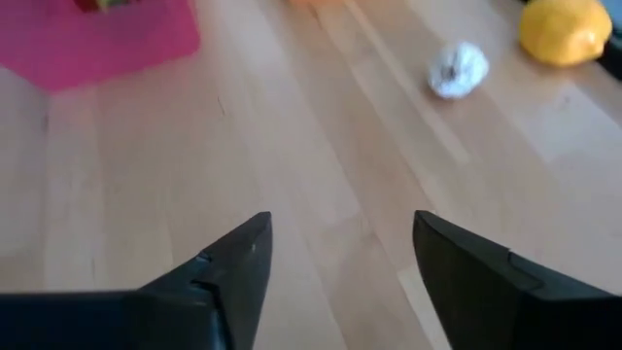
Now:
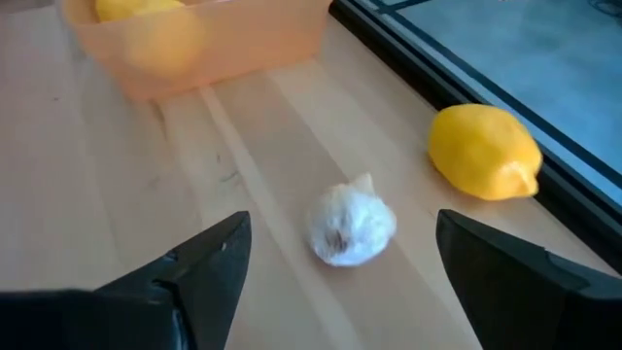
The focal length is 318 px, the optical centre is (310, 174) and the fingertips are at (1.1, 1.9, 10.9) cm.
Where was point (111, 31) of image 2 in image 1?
out of view
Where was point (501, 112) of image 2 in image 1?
out of view
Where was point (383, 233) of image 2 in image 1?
[480, 69]
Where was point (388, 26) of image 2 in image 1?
out of view
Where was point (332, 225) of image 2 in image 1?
[447, 63]
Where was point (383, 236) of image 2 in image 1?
[480, 71]
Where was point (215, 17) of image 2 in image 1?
out of view
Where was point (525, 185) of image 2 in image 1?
[592, 46]
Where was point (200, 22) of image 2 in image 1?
out of view
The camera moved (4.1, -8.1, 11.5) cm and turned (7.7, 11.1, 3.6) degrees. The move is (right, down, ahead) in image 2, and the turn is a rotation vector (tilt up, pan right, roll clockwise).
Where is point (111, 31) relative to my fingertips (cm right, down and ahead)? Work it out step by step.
Same point in image 1: out of view, so can't triangulate
Depth ≈ 18.8 cm
Right of the camera ≈ -12.0 cm
Down from the camera ≈ -8.6 cm
Offset = (right, down, depth) - fingertips = (-12.0, -8.6, 18.8) - (1.1, 1.9, 10.9) = (-13.1, -10.5, 7.9) cm
Between the fingers? no
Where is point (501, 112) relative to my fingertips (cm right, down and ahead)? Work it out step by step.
Same point in image 1: out of view, so can't triangulate
Depth ≈ 18.4 cm
Right of the camera ≈ 11.2 cm
Down from the camera ≈ -3.7 cm
Offset = (right, down, depth) - fingertips = (11.2, -3.7, 18.4) - (1.1, 1.9, 10.9) = (10.1, -5.6, 7.5) cm
Between the fingers? no
